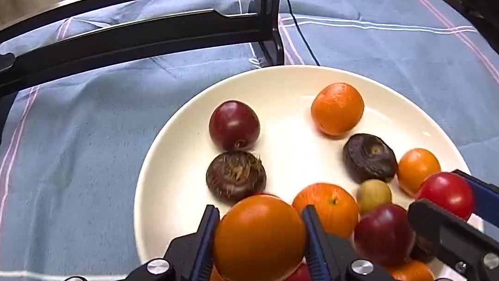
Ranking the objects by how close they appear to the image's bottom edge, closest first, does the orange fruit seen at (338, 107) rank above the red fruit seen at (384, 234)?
No.
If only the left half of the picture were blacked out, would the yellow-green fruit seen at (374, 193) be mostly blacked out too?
No.
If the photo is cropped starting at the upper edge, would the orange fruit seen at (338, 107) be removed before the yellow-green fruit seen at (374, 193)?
Yes.
